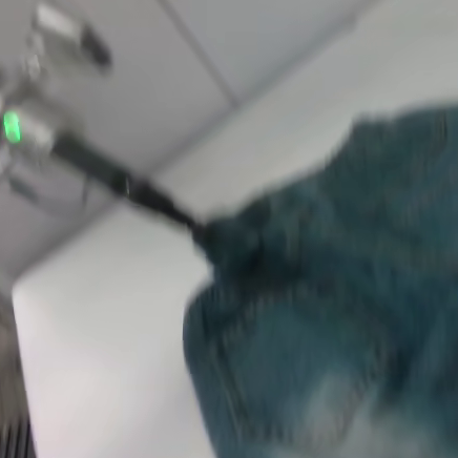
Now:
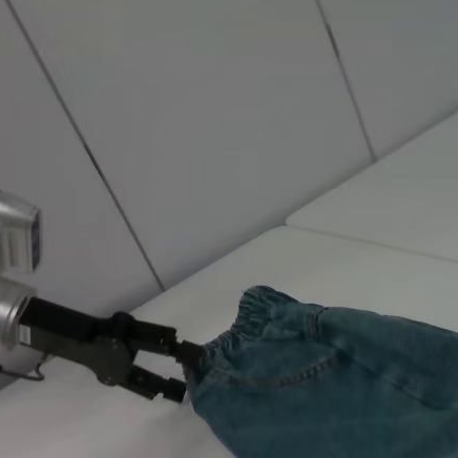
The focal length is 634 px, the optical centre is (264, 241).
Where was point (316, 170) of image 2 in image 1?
out of view
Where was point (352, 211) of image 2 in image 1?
out of view
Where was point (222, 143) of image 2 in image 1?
out of view
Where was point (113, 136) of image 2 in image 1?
out of view
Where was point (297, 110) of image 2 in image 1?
out of view
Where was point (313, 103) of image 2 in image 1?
out of view
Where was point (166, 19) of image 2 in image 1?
out of view
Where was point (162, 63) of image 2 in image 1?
out of view
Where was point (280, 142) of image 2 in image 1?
out of view
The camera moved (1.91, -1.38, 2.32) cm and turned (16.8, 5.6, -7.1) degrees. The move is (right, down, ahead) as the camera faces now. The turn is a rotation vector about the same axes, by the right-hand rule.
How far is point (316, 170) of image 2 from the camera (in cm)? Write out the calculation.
Match in image 1: out of view, so can't triangulate
Estimated depth ≈ 95.5 cm
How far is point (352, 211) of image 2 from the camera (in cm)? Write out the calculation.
Match in image 1: out of view, so can't triangulate
Estimated depth ≈ 85.9 cm
